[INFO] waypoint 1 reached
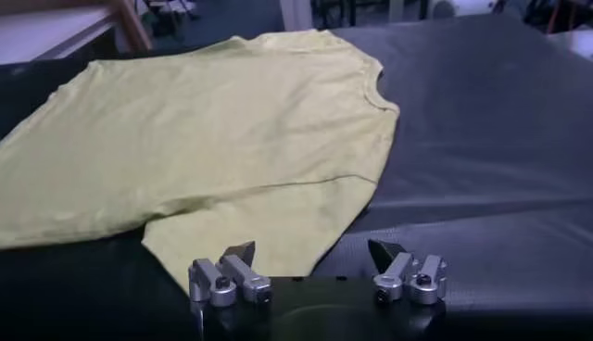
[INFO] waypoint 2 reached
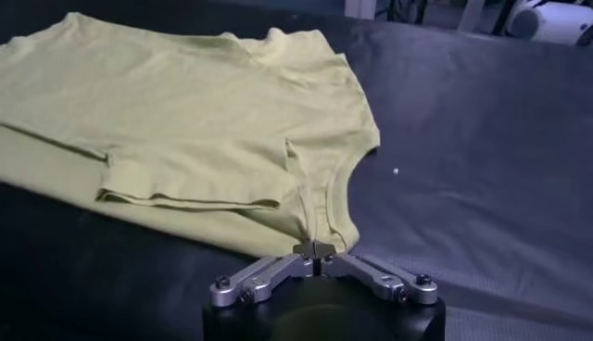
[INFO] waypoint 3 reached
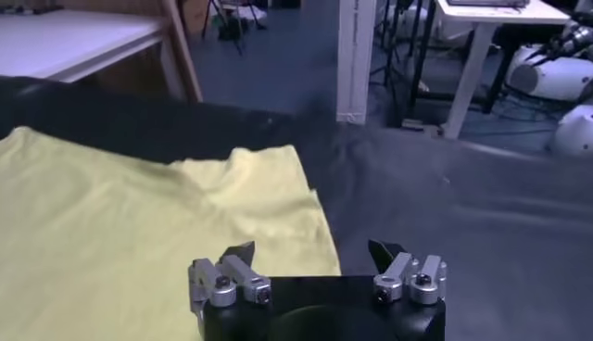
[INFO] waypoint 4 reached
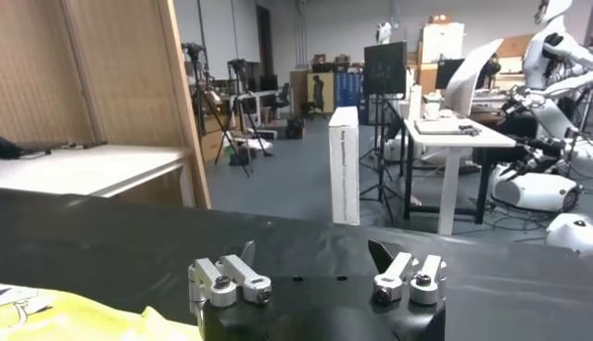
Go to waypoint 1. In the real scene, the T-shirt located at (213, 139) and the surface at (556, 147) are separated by 38.7 cm, point to point.
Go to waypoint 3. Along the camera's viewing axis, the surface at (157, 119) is 53.5 cm out.
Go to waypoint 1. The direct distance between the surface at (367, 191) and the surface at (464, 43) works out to 41.5 cm.
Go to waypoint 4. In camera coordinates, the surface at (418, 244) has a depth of 52.6 cm.
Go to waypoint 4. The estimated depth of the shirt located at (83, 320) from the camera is 38.4 cm.
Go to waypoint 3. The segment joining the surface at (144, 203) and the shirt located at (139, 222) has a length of 3.2 cm.
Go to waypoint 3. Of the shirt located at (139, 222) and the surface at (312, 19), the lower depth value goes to the shirt located at (139, 222).
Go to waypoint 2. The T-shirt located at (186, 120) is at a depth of 36.1 cm.
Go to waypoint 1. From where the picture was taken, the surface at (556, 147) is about 32.0 cm away.
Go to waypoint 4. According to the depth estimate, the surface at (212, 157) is 443.4 cm from the camera.
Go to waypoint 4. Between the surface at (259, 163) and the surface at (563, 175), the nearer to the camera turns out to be the surface at (563, 175).
